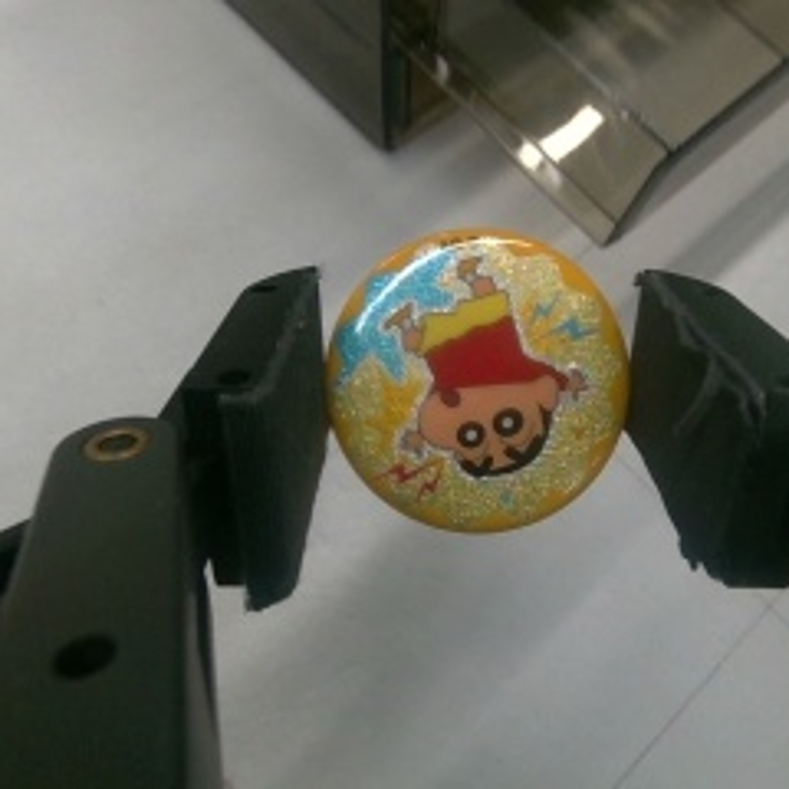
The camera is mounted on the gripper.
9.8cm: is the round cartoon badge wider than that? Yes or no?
no
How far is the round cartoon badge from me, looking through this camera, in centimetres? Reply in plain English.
The estimated depth of the round cartoon badge from the camera is 9.4cm.
